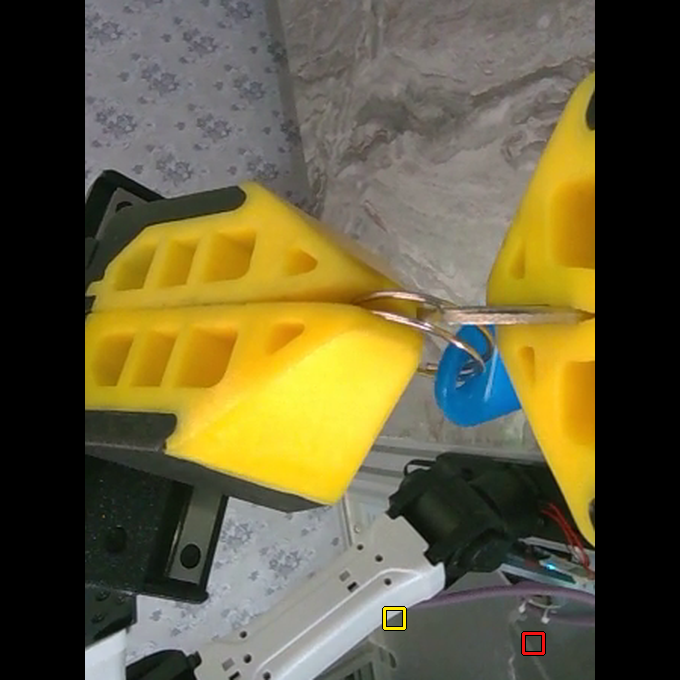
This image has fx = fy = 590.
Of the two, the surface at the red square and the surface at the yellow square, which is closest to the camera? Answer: The surface at the red square
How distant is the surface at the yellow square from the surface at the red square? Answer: 218 millimetres
